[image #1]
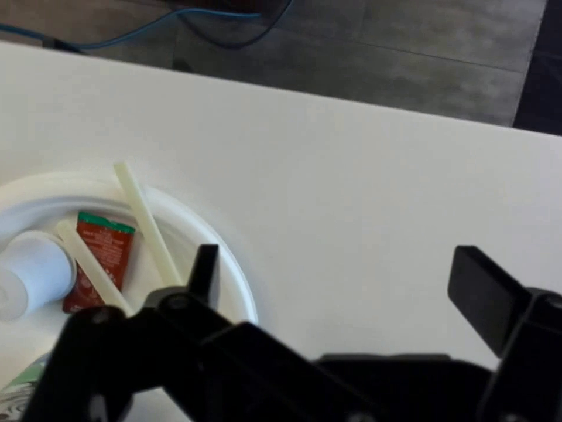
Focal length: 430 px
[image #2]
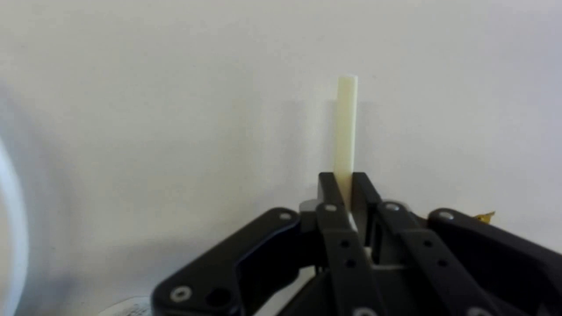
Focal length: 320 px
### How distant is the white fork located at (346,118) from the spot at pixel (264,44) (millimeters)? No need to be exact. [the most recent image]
56mm

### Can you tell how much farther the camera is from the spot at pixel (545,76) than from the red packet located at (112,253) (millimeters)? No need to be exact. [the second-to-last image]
892mm

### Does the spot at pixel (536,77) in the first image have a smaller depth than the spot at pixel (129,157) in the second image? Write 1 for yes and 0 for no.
0

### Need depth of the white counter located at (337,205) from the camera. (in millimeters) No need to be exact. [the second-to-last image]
298mm

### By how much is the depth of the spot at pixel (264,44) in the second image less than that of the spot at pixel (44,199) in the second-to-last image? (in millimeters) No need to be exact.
102mm

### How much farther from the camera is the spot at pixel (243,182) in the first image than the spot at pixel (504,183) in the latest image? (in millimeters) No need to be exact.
67mm

